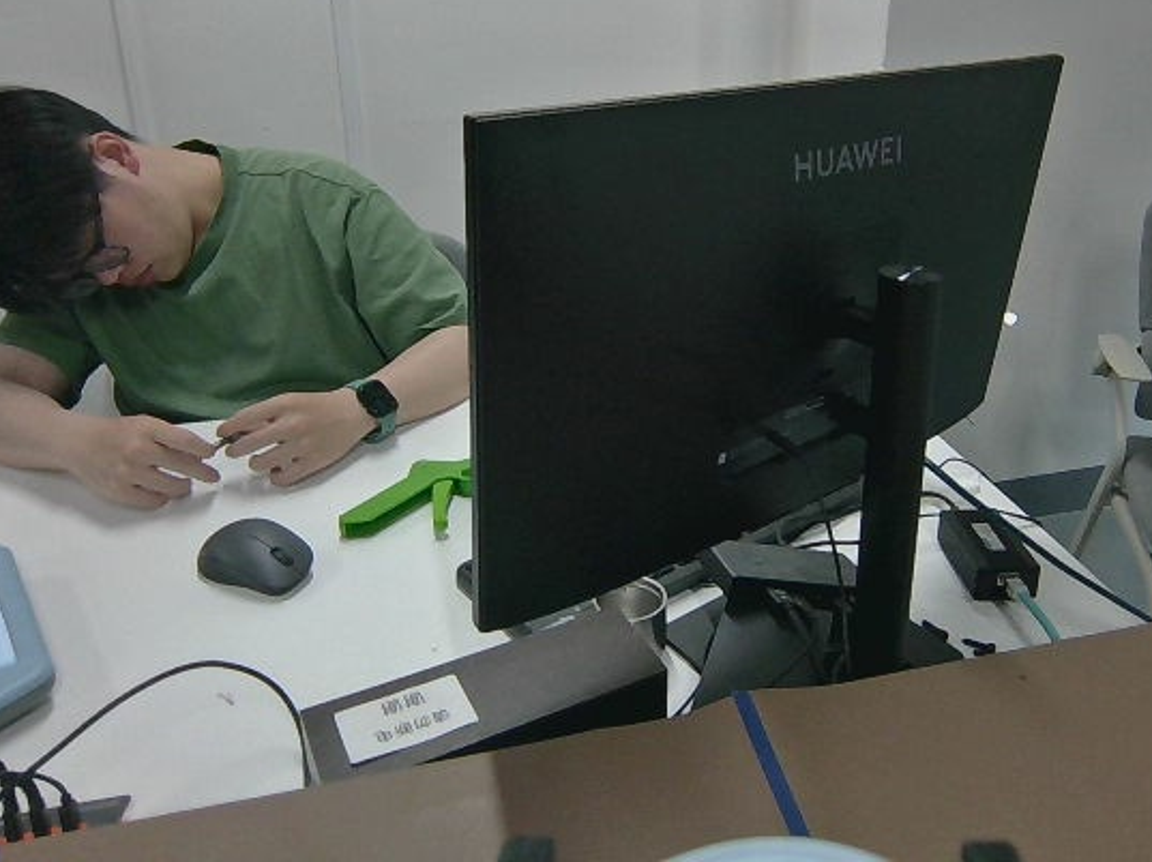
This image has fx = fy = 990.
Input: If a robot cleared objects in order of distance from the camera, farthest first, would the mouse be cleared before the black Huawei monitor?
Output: yes
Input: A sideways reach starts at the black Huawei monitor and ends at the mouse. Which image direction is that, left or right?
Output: left
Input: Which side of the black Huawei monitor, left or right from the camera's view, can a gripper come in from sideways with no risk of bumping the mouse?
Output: right
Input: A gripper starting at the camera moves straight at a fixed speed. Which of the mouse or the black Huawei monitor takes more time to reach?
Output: the mouse
